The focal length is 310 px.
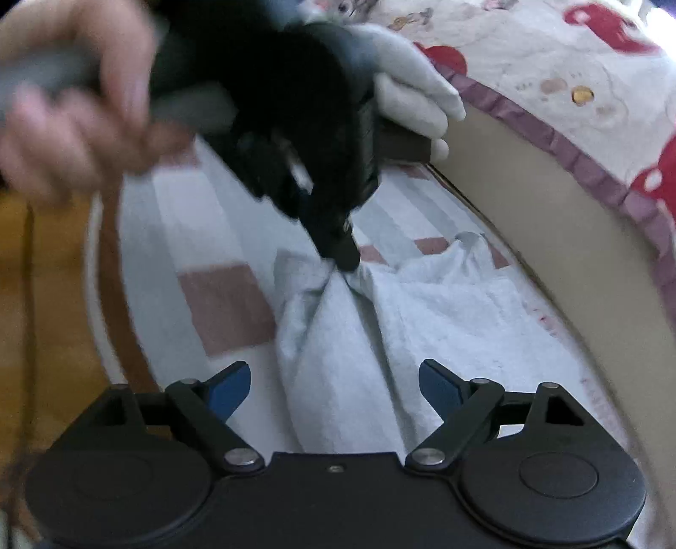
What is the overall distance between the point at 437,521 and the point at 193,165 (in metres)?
0.316

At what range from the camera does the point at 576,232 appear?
0.373 m

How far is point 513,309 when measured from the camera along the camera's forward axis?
31.5cm

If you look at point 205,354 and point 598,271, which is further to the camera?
point 598,271

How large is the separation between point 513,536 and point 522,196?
52.0 cm

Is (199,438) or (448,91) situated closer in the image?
(199,438)

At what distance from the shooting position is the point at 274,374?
172 mm

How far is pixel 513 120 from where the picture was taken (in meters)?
0.423

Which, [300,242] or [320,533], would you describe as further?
[300,242]

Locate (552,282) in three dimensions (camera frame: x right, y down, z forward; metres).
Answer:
(0.334, 0.008, 0.413)

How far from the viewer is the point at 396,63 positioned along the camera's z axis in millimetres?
309

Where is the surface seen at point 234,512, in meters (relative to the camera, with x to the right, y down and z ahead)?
(-0.017, 0.038, 0.039)

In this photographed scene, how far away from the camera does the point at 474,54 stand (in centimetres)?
44.2

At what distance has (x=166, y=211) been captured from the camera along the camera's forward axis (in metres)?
0.218

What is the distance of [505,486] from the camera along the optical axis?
41 mm

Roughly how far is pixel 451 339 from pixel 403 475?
0.209 metres

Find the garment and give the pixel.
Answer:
(381, 330)

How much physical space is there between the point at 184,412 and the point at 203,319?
115 mm
